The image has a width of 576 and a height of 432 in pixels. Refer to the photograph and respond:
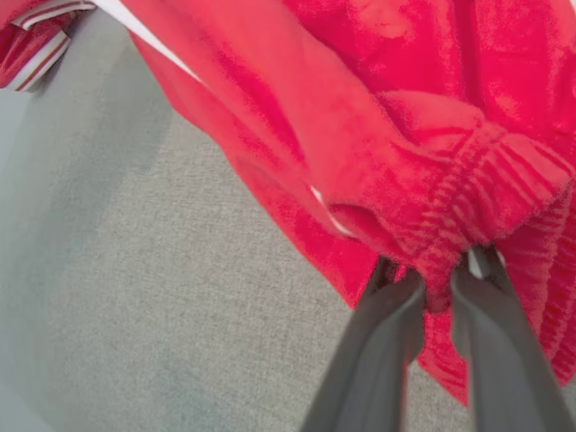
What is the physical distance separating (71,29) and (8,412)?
1.959 feet

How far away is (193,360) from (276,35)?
16.3cm

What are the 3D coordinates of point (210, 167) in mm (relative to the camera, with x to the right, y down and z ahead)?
(-39, -26, 271)

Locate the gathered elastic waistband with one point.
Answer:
(477,193)

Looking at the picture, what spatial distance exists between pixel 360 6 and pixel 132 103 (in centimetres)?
25.3

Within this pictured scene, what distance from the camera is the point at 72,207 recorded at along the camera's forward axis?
39.9cm

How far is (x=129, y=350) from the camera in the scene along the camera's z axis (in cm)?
29.6

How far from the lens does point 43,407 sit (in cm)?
37.2

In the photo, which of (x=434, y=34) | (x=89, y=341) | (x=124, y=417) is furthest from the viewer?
(x=89, y=341)

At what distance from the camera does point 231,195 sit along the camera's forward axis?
25.0 centimetres

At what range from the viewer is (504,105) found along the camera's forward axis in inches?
4.67

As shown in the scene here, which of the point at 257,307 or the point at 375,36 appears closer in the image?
the point at 375,36

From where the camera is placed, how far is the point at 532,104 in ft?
0.375

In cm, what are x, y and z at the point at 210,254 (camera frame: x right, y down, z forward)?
(-3.6, 1.8, 25.3)

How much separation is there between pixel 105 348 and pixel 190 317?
0.284 ft

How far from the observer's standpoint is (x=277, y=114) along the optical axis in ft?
0.467

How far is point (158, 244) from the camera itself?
0.293m

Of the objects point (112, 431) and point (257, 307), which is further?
point (112, 431)
